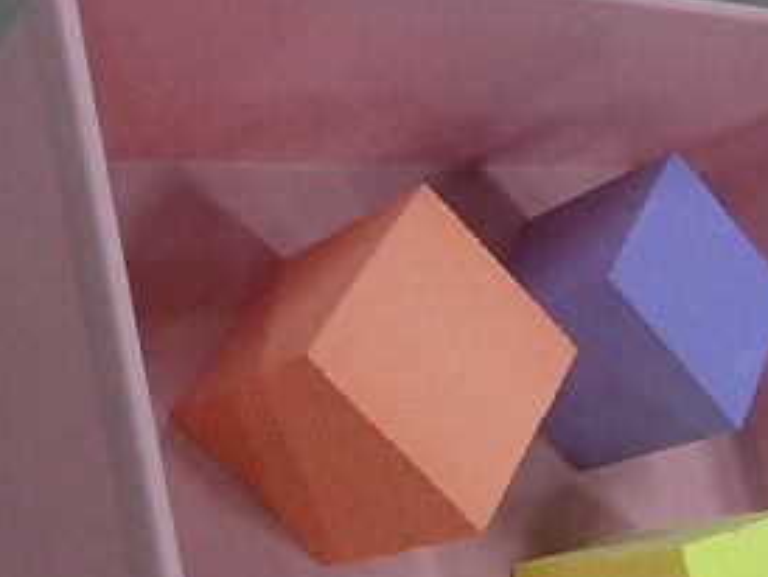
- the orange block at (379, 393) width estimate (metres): 0.084
